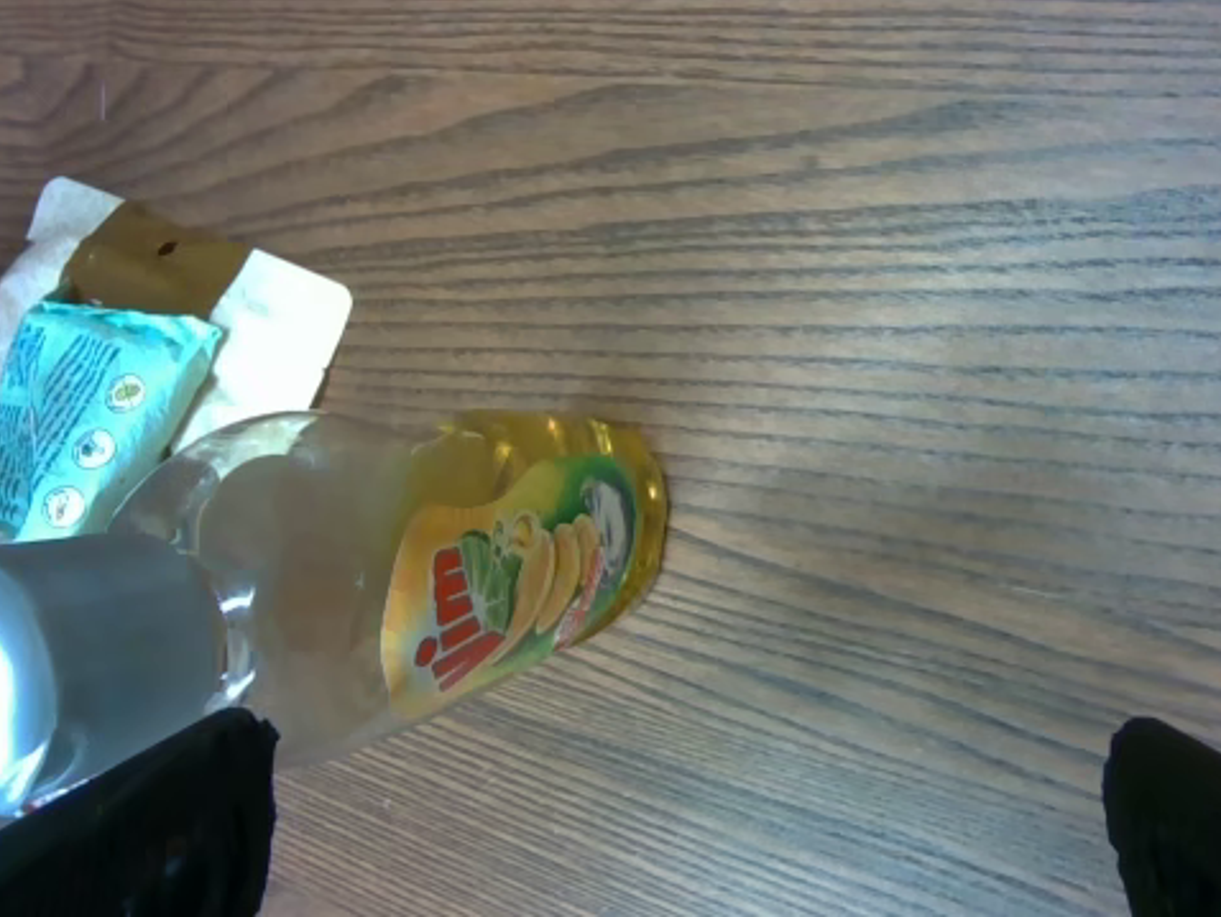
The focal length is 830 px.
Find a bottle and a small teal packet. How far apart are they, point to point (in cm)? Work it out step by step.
Bottle: at (346, 568), depth ≈ 12.8 cm
Small teal packet: at (108, 369), depth ≈ 26.0 cm
Difference across the image ≈ 14.2 cm
Depth difference = 26.0 − 12.8 = 13.2 cm
Total distance = √(difference across the image² + depth difference²) = √(14.2² + 13.2²) = 19.4 cm
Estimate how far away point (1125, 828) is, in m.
0.091
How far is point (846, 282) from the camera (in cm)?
22.0
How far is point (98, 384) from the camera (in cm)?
25.9
